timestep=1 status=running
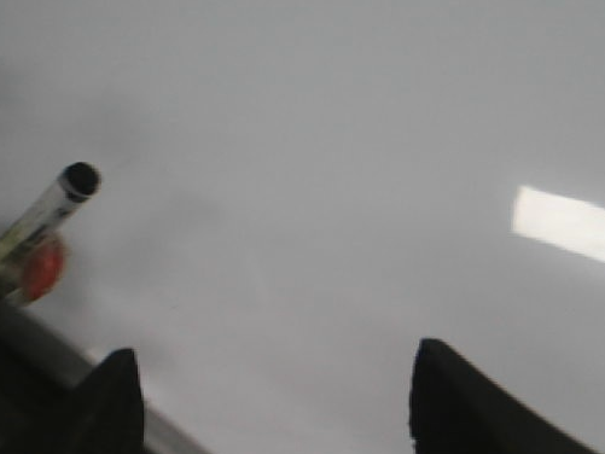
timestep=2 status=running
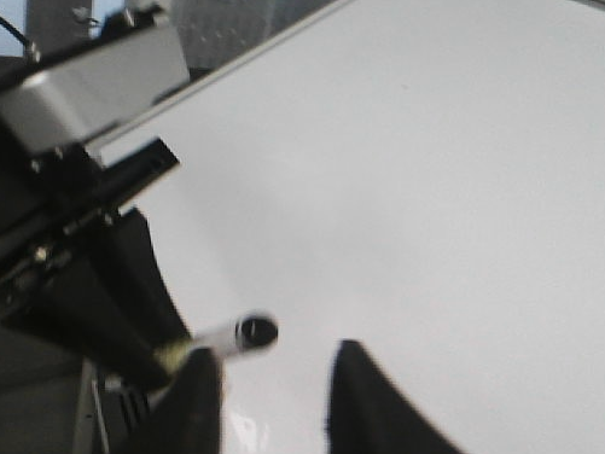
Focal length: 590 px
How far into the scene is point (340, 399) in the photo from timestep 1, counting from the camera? Somewhere near 30.9 cm.
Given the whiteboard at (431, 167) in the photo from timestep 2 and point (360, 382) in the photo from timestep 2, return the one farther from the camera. I'd go with the whiteboard at (431, 167) in the photo from timestep 2.
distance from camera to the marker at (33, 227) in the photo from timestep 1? About 25.8 cm from the camera.
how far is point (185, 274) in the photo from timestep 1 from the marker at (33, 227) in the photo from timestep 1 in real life About 11.5 cm.
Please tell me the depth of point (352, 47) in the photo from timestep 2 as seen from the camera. 63.1 cm, roughly.
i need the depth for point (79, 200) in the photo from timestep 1 The depth is 25.2 cm.
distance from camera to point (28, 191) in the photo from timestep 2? Its depth is about 20.6 cm.
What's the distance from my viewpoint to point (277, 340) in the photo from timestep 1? I'd say 32.9 cm.
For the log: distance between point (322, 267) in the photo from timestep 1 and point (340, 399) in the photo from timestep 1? I'd say 7.2 cm.
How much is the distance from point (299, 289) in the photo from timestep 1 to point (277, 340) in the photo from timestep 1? Around 3.1 cm, point to point.
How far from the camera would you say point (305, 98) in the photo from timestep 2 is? Somewhere near 60.5 cm.
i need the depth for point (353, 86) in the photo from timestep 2 59.1 cm.
